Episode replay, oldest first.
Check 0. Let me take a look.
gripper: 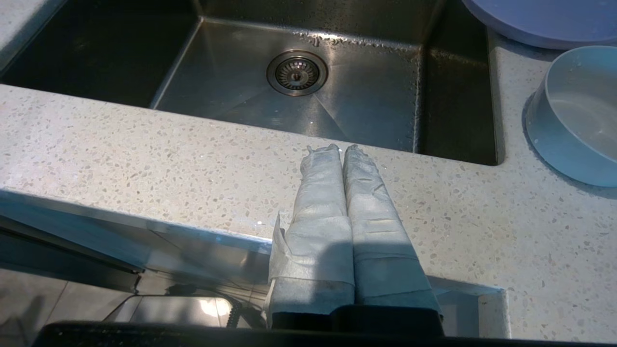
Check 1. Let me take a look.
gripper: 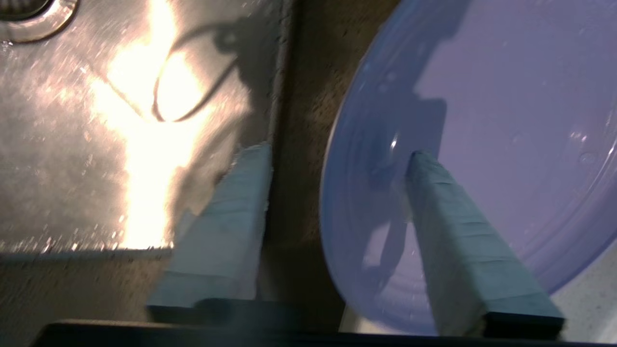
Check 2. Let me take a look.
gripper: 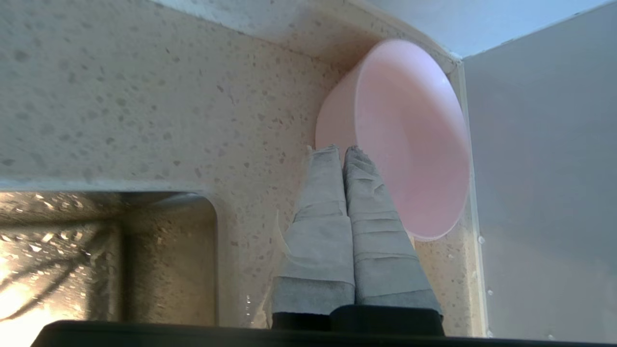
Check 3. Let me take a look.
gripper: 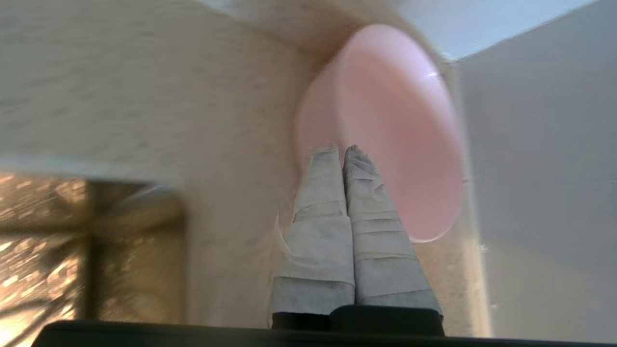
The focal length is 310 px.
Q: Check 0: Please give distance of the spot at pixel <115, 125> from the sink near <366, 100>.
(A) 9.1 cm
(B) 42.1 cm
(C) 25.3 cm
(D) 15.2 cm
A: B
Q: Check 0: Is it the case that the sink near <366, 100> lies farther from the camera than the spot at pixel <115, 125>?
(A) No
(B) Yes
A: B
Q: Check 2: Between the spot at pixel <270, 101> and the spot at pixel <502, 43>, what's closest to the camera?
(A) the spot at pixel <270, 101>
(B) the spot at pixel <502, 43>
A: A
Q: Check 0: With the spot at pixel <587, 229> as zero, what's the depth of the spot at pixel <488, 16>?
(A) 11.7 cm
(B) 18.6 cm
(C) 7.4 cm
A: C
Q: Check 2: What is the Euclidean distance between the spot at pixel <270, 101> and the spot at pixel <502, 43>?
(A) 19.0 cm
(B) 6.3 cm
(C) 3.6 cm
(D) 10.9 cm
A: A
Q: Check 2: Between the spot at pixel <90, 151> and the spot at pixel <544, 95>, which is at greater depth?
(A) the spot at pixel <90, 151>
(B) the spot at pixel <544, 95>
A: B
